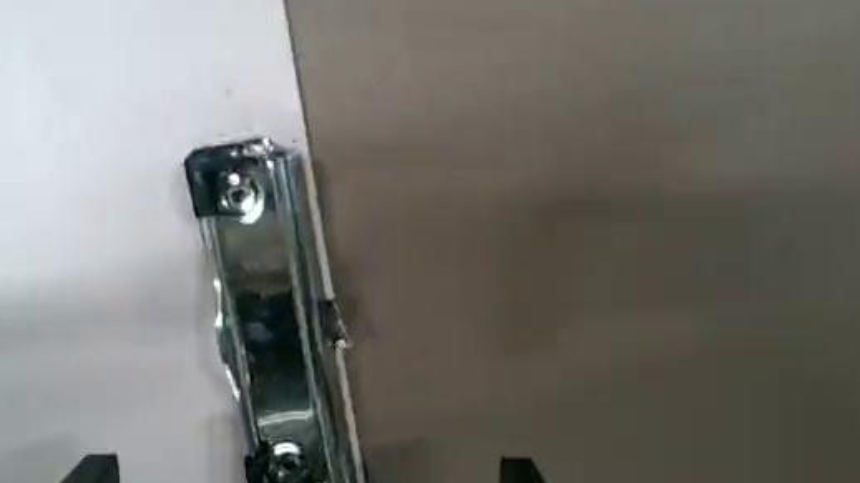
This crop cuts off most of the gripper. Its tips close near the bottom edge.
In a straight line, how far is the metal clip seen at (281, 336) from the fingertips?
Something like 3.3 centimeters.
